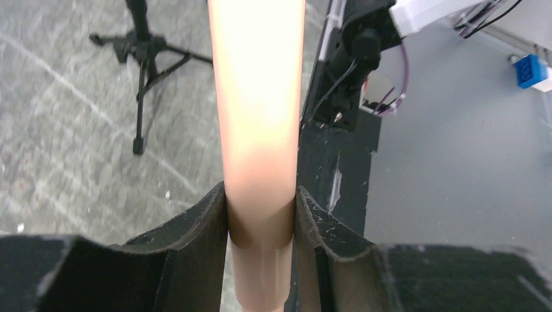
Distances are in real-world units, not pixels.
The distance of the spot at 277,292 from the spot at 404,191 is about thirty-three centimetres.
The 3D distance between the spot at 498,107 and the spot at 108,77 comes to sixty-eight centimetres.
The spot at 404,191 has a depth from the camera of forty-one centimetres.
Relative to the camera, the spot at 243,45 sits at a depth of nine centimetres.
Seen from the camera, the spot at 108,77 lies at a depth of thirty-six centimetres.
